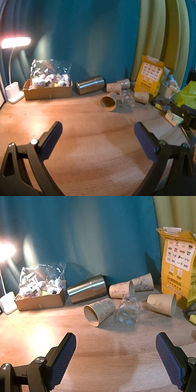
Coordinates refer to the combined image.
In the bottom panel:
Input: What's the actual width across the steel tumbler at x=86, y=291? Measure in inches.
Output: 2.9 in
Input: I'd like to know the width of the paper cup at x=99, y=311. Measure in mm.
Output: 59 mm
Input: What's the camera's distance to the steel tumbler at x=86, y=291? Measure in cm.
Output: 49.6 cm
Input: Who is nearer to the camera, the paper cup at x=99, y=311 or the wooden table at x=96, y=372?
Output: The wooden table
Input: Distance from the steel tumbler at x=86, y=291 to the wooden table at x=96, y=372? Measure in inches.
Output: 12.4 in
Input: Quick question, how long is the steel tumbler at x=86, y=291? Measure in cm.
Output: 15.0 cm
